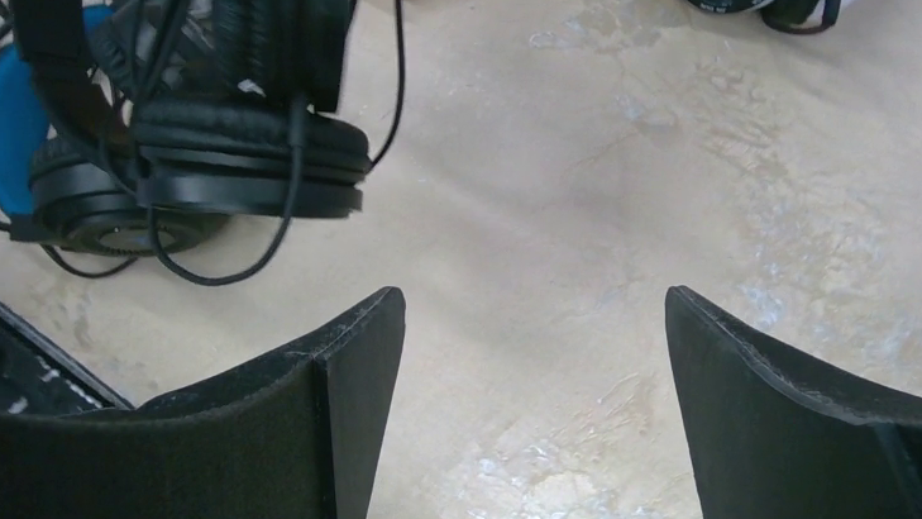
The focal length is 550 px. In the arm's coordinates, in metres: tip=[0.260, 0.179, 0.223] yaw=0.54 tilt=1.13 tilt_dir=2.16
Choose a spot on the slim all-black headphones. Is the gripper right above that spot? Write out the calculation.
Slim all-black headphones: pixel (229, 148)
Where the gripper would land: (570, 339)
Gap right in the picture ≈ -0.083 m
Gap up in the picture ≈ 0.040 m
Picture right, in the arm's axes = (cos(yaw), sin(yaw)) = (cos(0.54), sin(0.54)) = (0.858, 0.514)
Picture up, in the arm's axes = (-sin(yaw), cos(yaw)) = (-0.514, 0.858)
Move = gap right · picture right + gap up · picture up = -0.083 · (0.858, 0.514) + 0.040 · (-0.514, 0.858) = (-0.092, -0.008) m
New position = tip + move = (0.260, 0.179) + (-0.092, -0.008) = (0.168, 0.171) m
Length of the move = √((-0.092)² + (-0.008)²) = 0.092 m
Lined up (within 0.02 m)? 0.092 ≥ 0.02, so no
